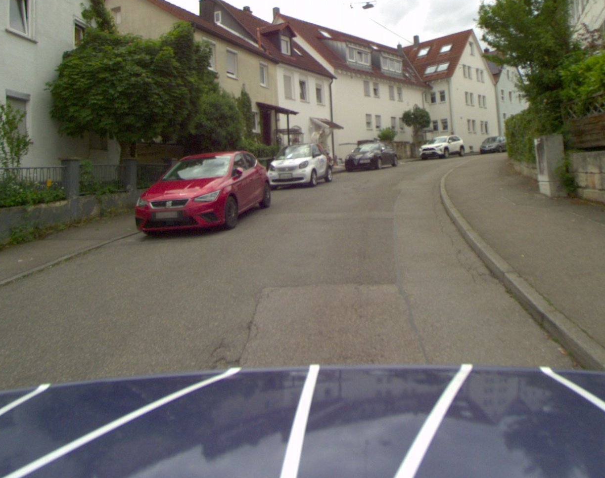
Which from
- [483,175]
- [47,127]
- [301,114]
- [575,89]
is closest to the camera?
[575,89]

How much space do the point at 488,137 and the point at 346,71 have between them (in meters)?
21.2

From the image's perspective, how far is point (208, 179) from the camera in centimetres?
1028

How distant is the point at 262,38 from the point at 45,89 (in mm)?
15737

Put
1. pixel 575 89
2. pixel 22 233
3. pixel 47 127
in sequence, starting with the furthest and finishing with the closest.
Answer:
1. pixel 47 127
2. pixel 22 233
3. pixel 575 89

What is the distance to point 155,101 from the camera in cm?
1085

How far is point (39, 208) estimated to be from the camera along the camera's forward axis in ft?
29.8

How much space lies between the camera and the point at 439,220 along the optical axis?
8.61 meters

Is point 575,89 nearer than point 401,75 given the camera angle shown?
Yes

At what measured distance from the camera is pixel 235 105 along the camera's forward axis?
16.3 m

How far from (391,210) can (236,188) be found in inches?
138

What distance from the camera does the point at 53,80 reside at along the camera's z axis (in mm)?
11382

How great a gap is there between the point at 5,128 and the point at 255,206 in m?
5.13

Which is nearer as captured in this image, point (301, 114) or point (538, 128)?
point (538, 128)

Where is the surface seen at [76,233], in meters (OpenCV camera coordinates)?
(-4.75, -0.16, 9.85)

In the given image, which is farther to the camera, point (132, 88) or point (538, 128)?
point (132, 88)

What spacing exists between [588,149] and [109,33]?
43.7ft

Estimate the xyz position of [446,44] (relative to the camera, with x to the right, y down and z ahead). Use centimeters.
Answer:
(1510, -2001, 4344)

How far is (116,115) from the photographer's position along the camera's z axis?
420 inches

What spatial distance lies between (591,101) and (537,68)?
155 centimetres

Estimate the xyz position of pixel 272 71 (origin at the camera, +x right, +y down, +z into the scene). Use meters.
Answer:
(-1.54, -8.80, 22.62)

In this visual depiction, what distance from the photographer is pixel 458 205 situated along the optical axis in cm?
937

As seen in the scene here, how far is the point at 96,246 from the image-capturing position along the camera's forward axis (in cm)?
862
